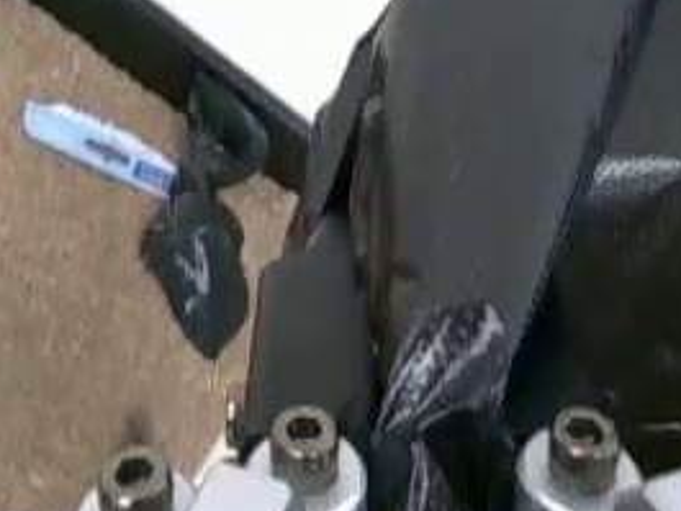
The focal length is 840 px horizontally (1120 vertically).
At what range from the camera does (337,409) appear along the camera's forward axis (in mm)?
103

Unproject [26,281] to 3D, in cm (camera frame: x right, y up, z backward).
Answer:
(-18.0, -1.1, -47.1)

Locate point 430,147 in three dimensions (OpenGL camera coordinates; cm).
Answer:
(1.2, 1.1, -11.1)

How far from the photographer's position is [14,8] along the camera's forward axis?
1.674ft

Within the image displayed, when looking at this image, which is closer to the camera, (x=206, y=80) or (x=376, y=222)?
(x=376, y=222)

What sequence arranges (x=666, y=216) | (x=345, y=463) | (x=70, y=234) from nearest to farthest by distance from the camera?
(x=345, y=463) → (x=666, y=216) → (x=70, y=234)

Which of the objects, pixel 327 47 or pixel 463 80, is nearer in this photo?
pixel 463 80

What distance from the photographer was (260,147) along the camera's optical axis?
56.7 centimetres

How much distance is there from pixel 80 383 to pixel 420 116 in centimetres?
40.3

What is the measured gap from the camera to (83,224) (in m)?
0.505

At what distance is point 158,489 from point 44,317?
412 millimetres

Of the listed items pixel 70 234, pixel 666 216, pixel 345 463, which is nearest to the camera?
pixel 345 463

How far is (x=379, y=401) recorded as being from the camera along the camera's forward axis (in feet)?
0.340

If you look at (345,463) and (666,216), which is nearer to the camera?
(345,463)

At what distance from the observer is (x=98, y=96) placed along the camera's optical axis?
53.5 cm

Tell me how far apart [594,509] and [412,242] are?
0.033m

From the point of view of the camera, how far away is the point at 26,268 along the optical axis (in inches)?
18.65

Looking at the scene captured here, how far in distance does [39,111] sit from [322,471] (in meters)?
0.459

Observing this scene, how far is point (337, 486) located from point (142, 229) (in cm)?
45.9

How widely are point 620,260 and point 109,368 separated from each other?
398 millimetres

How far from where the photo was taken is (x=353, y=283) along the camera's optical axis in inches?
4.63

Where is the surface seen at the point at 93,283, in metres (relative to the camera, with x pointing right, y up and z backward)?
(-0.149, -0.013, -0.499)

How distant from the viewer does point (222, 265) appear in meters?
0.556
